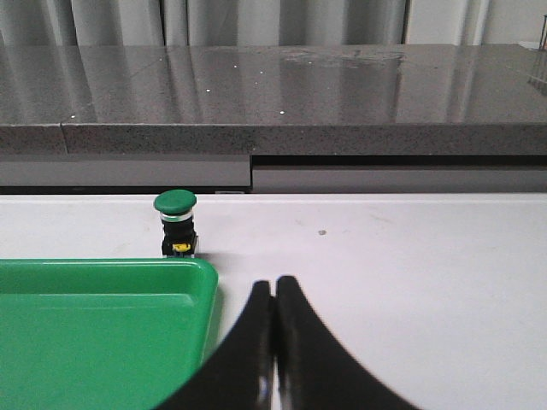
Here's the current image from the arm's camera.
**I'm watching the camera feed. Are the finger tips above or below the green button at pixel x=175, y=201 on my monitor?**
Below

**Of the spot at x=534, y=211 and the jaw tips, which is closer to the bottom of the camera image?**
The jaw tips

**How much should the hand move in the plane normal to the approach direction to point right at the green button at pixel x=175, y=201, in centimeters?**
9 cm left, then 7 cm down

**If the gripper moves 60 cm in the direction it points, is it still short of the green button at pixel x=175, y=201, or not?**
No

